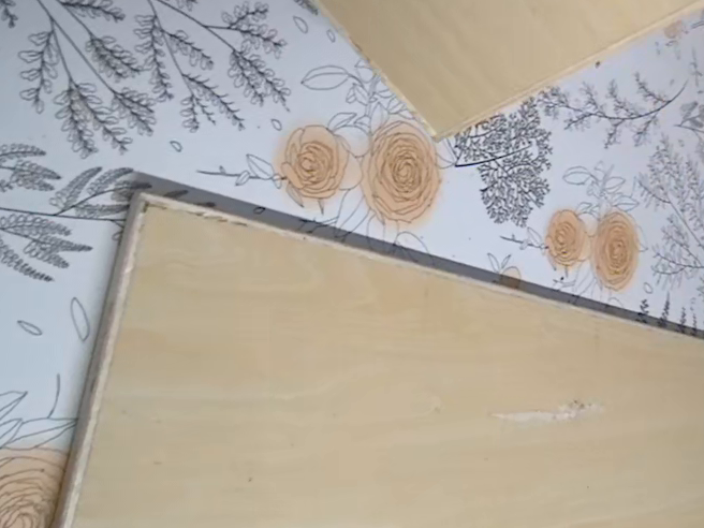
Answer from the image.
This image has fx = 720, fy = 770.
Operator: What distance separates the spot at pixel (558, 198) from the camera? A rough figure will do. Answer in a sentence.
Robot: The estimated depth of the spot at pixel (558, 198) from the camera is 35 centimeters.
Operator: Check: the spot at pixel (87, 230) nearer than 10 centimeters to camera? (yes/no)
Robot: No
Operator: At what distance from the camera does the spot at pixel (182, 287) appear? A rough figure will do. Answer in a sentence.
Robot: From the viewpoint of this photo, the spot at pixel (182, 287) is 24 centimeters away.
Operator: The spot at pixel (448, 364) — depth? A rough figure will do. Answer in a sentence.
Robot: The distance between the lens and the spot at pixel (448, 364) is 31 centimeters.
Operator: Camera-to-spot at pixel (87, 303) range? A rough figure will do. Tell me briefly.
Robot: The depth of the spot at pixel (87, 303) is 24 centimeters.
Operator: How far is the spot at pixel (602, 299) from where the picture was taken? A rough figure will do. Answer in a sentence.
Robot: The distance from the camera to the spot at pixel (602, 299) comes out to 38 centimeters.
